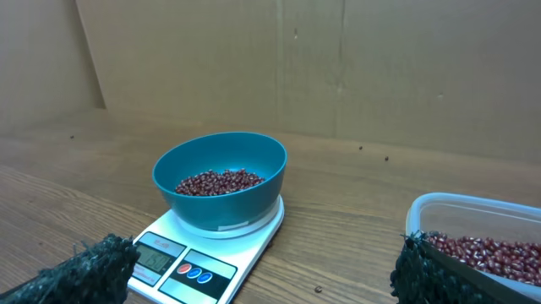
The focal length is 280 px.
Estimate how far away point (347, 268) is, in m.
0.31
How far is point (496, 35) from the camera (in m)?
0.45
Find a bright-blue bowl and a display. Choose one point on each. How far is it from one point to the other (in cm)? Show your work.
Bright-blue bowl: pixel (233, 151), depth ~ 42.9 cm
Display: pixel (153, 260), depth ~ 31.7 cm
Offset across the image ~ 15.0 cm
Depth offset = 42.9 - 31.7 = 11.2 cm
Total distance = sqrt(offset across the image**2 + depth offset**2) = sqrt(15.0**2 + 11.2**2) = 18.7 cm
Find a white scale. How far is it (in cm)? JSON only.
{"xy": [196, 262], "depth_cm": 30.8}
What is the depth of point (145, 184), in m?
0.50
